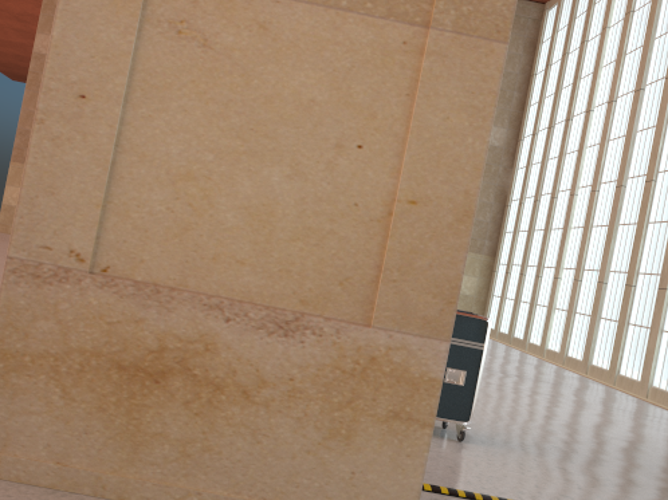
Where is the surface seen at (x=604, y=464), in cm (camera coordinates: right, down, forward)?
(338, 268, 1484)

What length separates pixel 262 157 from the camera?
26.2 feet

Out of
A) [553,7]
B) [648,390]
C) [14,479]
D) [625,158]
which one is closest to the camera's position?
[14,479]

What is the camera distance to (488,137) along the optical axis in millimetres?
8060

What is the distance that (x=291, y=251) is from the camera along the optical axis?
8.01 meters

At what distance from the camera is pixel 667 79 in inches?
1545

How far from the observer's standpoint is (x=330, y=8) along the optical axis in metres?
8.02

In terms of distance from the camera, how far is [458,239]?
8042mm

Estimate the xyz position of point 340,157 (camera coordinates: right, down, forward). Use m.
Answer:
(0.04, -0.63, 8.03)

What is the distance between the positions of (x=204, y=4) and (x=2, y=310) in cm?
244

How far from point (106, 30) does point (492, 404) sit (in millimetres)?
13393

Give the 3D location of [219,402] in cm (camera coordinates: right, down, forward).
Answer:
(-77, 102, 795)

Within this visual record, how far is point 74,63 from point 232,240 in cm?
158

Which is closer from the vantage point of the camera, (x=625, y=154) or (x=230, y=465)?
(x=230, y=465)

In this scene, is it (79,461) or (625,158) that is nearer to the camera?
(79,461)

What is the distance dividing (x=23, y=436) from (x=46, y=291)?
0.97 meters

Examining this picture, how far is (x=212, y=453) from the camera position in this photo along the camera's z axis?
7.95 metres

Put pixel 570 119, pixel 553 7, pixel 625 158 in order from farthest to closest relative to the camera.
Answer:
pixel 553 7 > pixel 570 119 > pixel 625 158

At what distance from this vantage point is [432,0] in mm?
8062

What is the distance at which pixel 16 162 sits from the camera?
6110 centimetres

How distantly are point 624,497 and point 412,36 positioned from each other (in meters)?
6.43

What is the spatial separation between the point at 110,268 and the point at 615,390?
24008 mm

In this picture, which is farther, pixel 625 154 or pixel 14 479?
pixel 625 154
